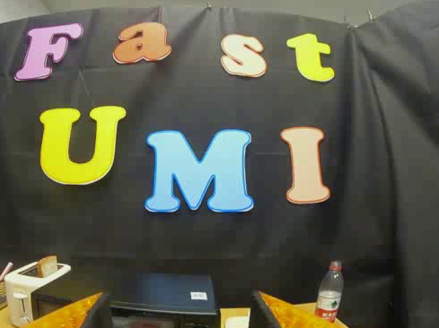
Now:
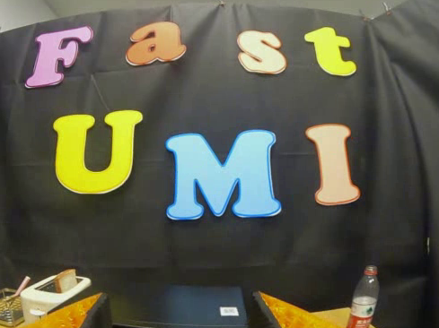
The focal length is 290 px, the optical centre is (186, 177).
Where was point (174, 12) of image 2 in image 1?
[163, 13]
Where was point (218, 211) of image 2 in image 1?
[194, 205]
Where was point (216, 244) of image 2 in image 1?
[191, 236]
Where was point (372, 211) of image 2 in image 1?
[341, 211]
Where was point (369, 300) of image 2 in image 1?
[334, 294]
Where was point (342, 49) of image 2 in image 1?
[322, 56]
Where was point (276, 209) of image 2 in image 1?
[248, 205]
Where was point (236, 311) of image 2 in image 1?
[205, 296]
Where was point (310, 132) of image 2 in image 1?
[285, 133]
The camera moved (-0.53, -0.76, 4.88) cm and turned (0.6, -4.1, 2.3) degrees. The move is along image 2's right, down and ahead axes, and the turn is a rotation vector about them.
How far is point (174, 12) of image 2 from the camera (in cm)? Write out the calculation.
In image 1: (163, 13)
Lens distortion: too large to triangulate
Depth by eye ~ 101.7 cm
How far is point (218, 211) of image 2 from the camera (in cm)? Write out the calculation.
In image 1: (194, 205)
Lens distortion: too large to triangulate
Depth by eye ~ 85.2 cm
